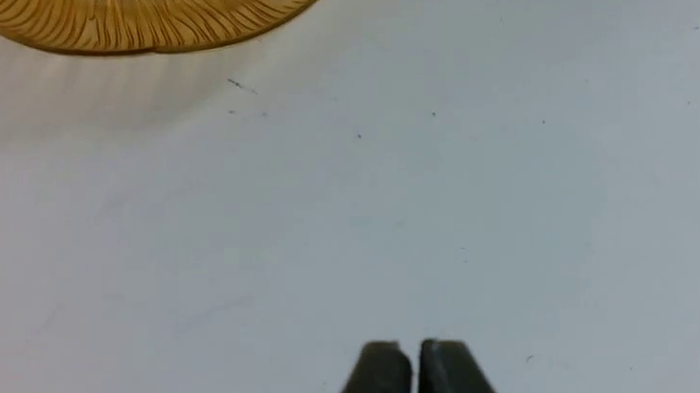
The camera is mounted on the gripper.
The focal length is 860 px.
In the actual world, point x=79, y=352 is how far from point x=359, y=265? Use millimeters. Just the number. 126
Estimate the camera's range to point x=360, y=56. Use millimeters. Just the number. 397
Give the depth of point x=79, y=352 relative to the camera. Use millimeters. Just the number. 383
Depth of point x=445, y=272 from the viewer? Use millimeters. Just the number. 388
What is the distance between the camera and point x=308, y=328? Use millimeters. Just the number. 385
